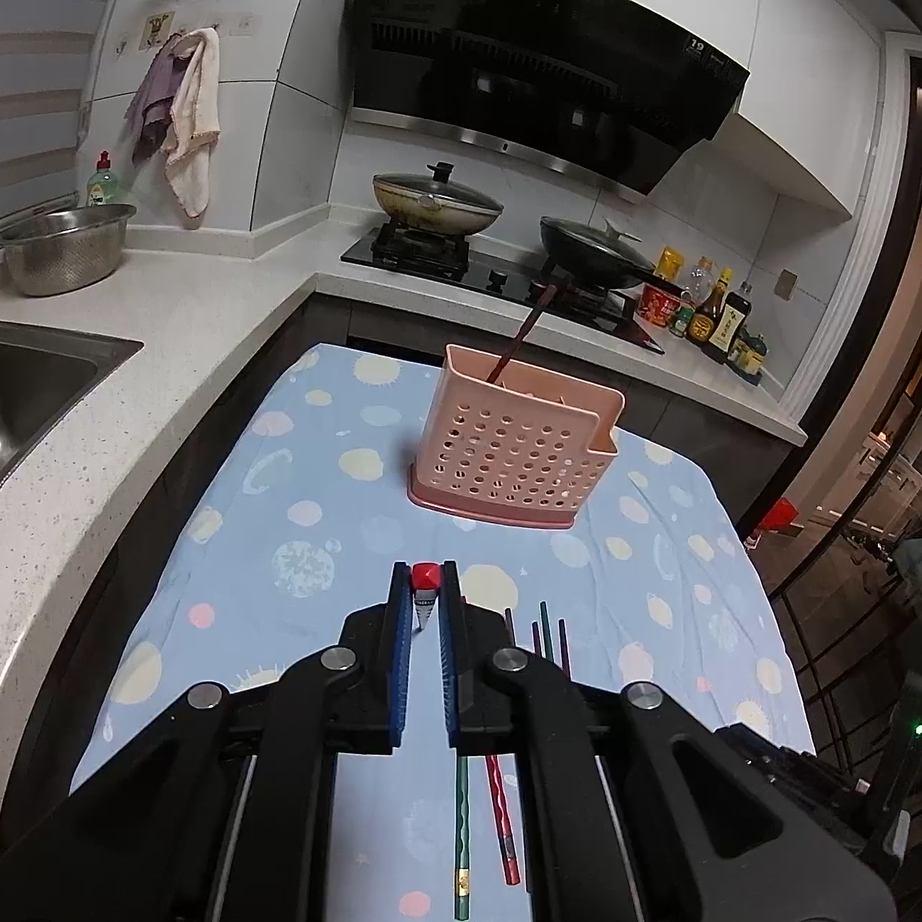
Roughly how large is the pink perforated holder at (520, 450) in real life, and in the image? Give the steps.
Real size ≈ 15.9 cm
Opposite edges: (496, 523), (540, 368)
Size in pixels = √((540 − 496)² + (523 − 368)²) = 161 px
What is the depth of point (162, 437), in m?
0.331
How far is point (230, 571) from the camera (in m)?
0.308
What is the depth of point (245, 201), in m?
0.650
